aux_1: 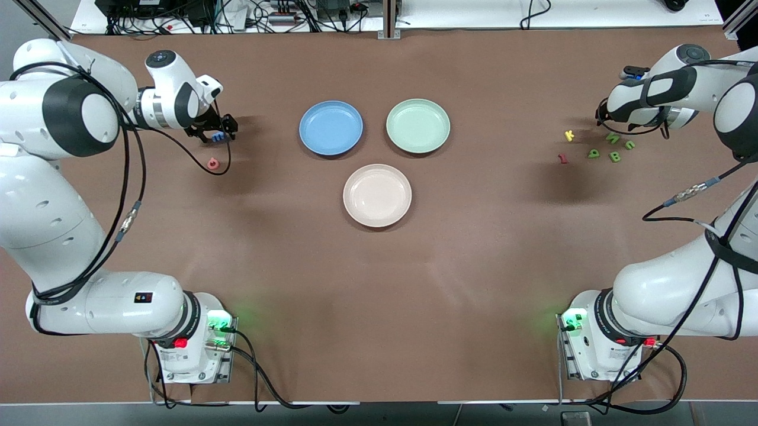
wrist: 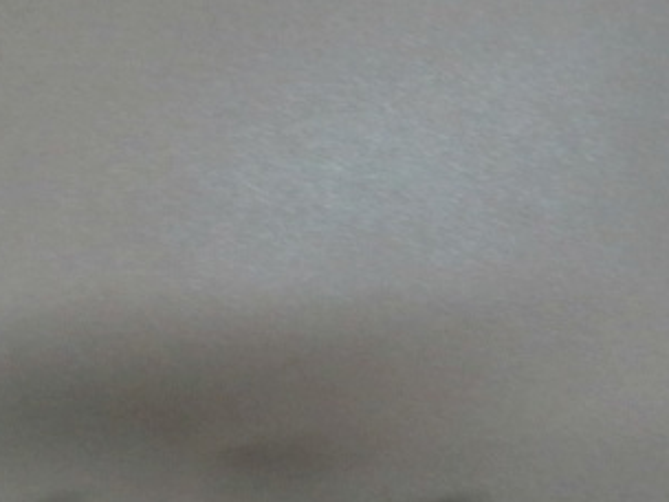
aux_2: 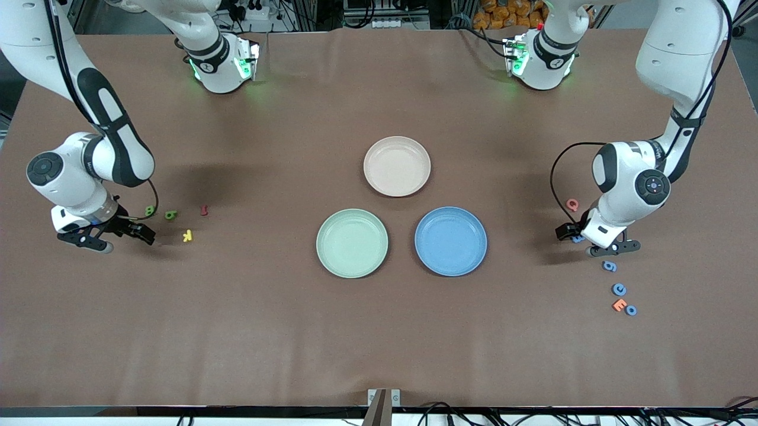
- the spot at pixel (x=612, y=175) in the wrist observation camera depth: 7.1 in.
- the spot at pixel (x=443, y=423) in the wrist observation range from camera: 7.0 in.
